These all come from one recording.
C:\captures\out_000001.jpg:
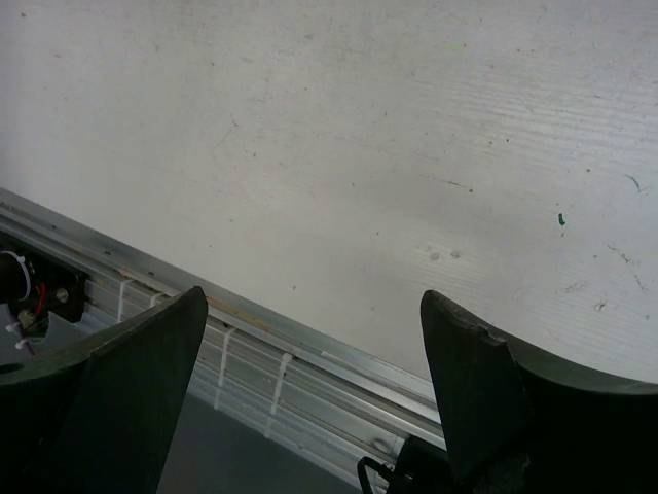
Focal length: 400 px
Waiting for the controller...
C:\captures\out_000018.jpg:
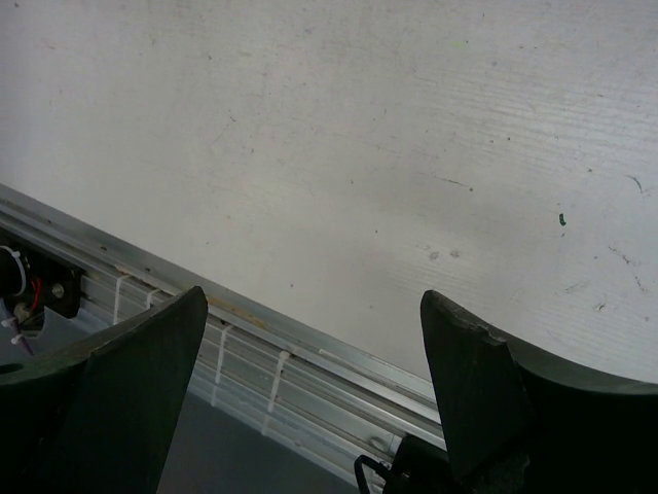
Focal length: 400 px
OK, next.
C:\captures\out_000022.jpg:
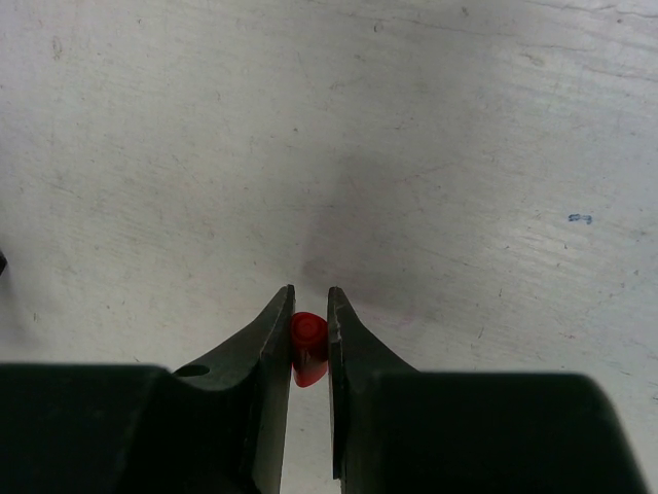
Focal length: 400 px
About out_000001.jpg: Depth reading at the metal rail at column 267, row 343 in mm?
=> The photo places the metal rail at column 267, row 343 at a depth of 395mm.
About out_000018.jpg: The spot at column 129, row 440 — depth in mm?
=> Along the camera's viewing axis, the spot at column 129, row 440 is 94mm out.
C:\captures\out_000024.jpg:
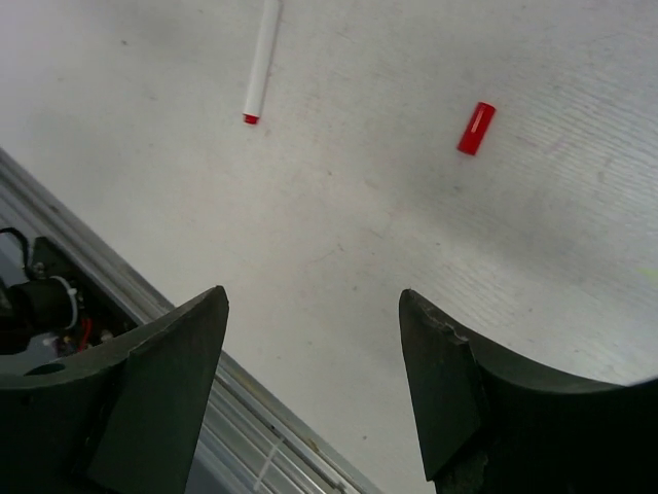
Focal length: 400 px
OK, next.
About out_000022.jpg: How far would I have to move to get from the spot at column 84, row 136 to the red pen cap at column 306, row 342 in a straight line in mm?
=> Going straight from the spot at column 84, row 136 to the red pen cap at column 306, row 342 covers 127mm.
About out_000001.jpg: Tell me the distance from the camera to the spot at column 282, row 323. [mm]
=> The estimated depth of the spot at column 282, row 323 from the camera is 380mm.
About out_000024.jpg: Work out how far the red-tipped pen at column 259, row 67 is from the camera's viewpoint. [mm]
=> Looking through the camera, the red-tipped pen at column 259, row 67 is about 322mm away.
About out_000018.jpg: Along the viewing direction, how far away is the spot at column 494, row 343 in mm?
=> The spot at column 494, row 343 has a depth from the camera of 93mm.
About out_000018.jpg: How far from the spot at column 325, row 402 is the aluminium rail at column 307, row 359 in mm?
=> The distance from the aluminium rail at column 307, row 359 to the spot at column 325, row 402 is 44mm.
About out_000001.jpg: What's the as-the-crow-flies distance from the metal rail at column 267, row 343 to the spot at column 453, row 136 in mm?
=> A straight line from the metal rail at column 267, row 343 to the spot at column 453, row 136 would be 253mm long.
